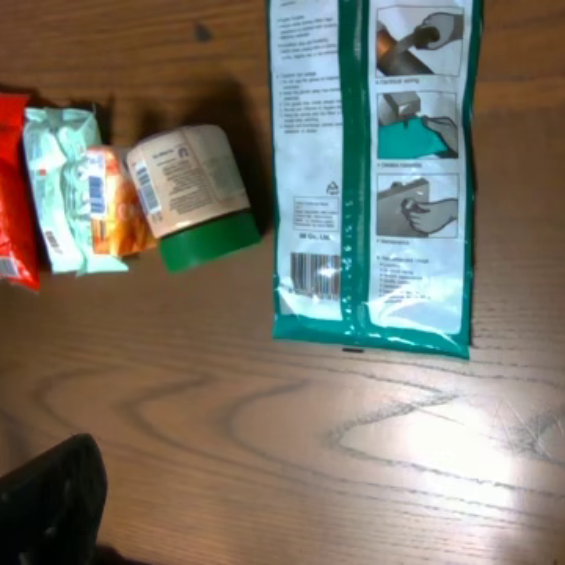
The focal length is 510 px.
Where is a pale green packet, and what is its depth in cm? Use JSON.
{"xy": [61, 134], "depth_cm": 38.0}
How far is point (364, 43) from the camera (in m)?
0.301
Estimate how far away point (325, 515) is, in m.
0.405
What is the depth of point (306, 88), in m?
0.324
